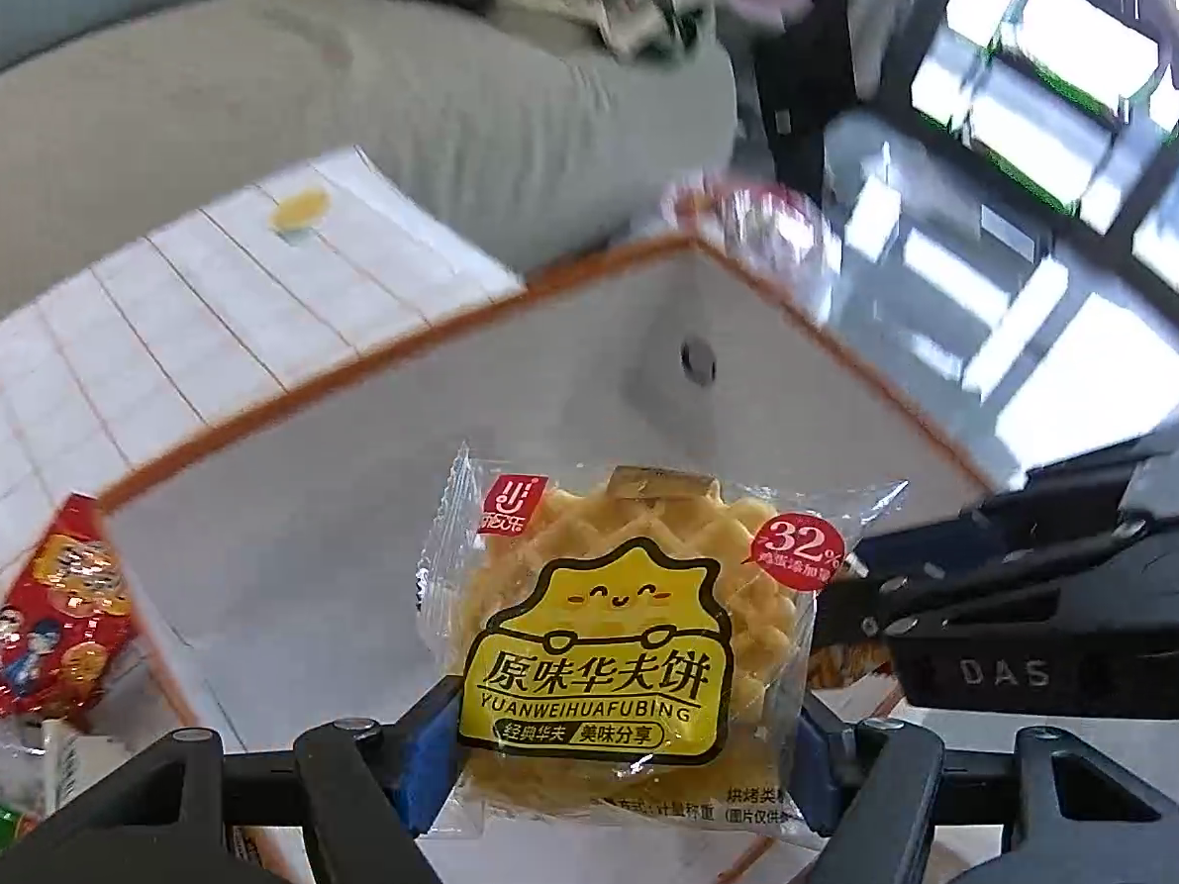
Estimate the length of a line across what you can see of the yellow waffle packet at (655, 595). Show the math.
Actual size ≈ 6.2 cm
Edge pixels: (638, 814), (666, 470)
Apparent size = sqrt((666 - 638)^2 + (814 - 470)^2) = 345 px
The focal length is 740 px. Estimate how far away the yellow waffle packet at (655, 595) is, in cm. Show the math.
Distance = focal length * actual size / apparent size = 740 * 6.2 / 345 = 13.3 cm
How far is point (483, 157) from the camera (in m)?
0.68
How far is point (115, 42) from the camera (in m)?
0.58
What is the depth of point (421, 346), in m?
0.26
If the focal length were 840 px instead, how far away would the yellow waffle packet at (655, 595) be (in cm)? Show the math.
Distance = focal length * actual size / apparent size = 840 * 6.2 / 345 = 15.1 cm
